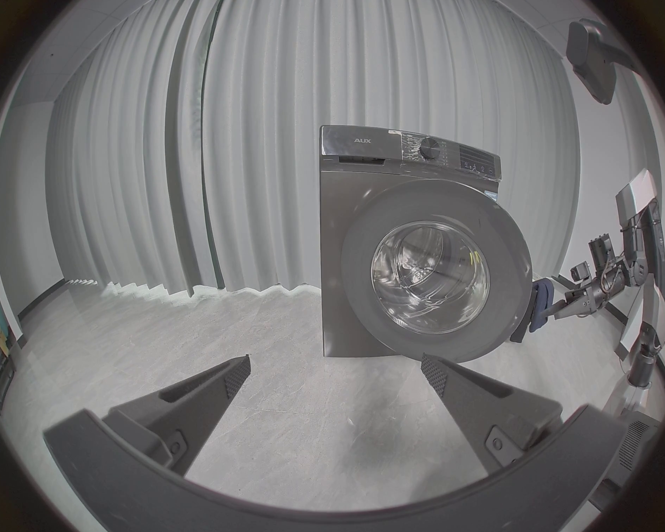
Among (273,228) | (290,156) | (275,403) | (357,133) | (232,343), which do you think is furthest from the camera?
(273,228)

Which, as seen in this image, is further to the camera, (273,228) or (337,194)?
(273,228)

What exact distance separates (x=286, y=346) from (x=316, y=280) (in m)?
0.46

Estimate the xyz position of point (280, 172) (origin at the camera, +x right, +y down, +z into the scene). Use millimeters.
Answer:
(-272, -490, 875)

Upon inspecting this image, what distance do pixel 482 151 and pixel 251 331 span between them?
3.962 feet

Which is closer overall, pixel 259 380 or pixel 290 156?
pixel 259 380

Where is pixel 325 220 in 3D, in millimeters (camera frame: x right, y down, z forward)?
(-18, -126, 498)

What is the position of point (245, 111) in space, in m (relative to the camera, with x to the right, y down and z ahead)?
(-0.458, -0.823, 0.729)

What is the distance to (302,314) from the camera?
3.331 ft

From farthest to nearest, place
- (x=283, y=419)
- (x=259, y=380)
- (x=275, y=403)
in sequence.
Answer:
(x=259, y=380)
(x=275, y=403)
(x=283, y=419)

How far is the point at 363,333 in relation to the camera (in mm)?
657

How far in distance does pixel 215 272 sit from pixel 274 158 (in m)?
0.81

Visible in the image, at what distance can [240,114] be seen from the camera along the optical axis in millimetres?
723

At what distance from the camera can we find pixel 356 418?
493 millimetres

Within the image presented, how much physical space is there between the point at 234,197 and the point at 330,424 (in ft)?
3.75

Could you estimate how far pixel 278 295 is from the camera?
1185mm

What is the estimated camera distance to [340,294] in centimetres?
59.1

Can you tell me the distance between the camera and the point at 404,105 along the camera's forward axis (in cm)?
78.3

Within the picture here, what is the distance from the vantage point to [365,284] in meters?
0.53

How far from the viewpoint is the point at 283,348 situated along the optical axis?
2.565 feet

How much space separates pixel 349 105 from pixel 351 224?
765mm

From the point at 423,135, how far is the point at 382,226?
28.6cm

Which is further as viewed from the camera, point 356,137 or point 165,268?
point 165,268
